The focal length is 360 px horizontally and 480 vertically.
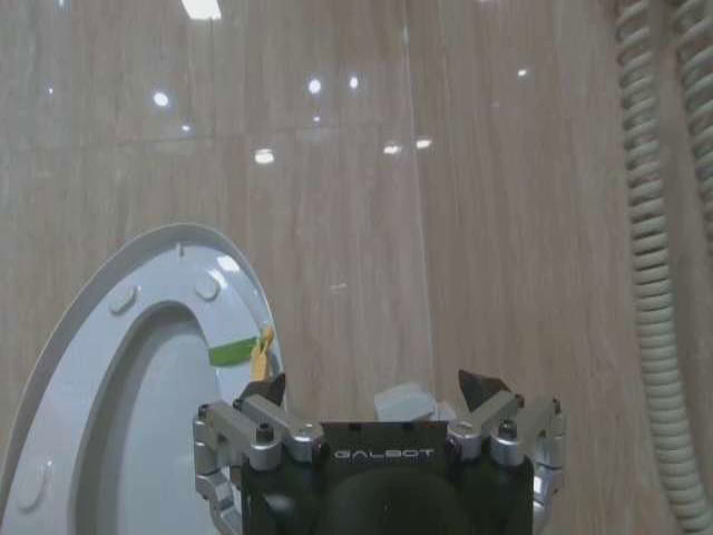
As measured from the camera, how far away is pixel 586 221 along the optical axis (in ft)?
1.059

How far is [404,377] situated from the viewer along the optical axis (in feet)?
2.803

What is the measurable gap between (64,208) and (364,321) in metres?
0.727

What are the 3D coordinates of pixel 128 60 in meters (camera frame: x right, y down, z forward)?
(-0.565, -0.385, 0.863)

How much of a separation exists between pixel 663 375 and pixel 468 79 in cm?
44.4

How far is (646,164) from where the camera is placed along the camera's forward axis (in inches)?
8.84

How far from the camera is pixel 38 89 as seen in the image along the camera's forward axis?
847 millimetres

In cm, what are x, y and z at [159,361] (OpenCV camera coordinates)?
(-32.1, 10.3, 56.8)

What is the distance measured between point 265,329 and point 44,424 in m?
0.318

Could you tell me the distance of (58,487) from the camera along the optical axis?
0.471 meters

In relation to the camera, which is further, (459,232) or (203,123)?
(203,123)

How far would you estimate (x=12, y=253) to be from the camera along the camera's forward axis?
82.2 cm

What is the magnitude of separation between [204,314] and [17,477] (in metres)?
0.276

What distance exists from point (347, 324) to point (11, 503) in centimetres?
58.6

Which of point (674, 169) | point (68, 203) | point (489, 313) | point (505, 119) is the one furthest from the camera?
point (68, 203)

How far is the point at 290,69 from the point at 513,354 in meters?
0.720

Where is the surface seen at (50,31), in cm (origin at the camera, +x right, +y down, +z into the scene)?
(-74.7, -43.4, 85.9)

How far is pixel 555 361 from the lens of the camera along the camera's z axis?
384mm

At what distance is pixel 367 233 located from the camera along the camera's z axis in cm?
87.3

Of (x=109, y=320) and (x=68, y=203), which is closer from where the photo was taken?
(x=109, y=320)

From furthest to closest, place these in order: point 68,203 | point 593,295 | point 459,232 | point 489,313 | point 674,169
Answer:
point 68,203 → point 459,232 → point 489,313 → point 593,295 → point 674,169

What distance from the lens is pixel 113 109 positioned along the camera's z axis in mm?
852

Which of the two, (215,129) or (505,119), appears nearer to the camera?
(505,119)
